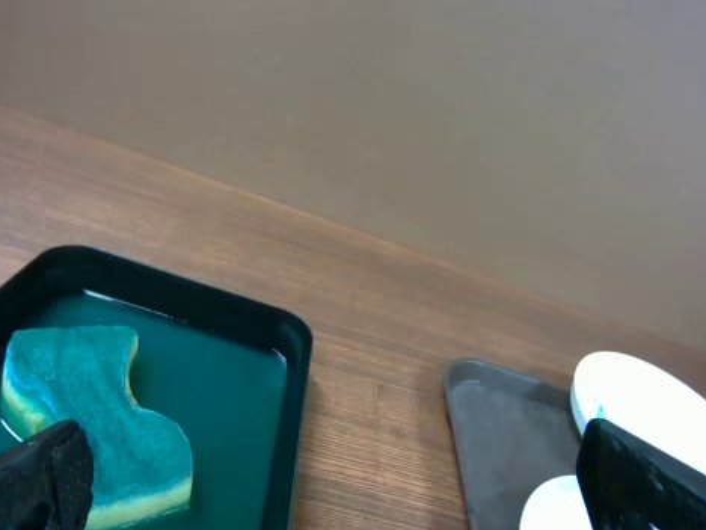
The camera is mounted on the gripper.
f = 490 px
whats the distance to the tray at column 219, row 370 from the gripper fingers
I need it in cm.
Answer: 25.1 centimeters
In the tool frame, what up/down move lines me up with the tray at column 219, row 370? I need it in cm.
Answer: Down 13.3 centimeters
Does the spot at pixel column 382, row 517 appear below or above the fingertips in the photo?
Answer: Below
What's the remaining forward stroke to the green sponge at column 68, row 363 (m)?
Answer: 0.138 meters
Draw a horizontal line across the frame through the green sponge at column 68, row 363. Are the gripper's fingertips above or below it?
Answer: Below
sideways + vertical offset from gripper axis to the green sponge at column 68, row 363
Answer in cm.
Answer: Left 14.0 centimeters, then down 8.3 centimeters
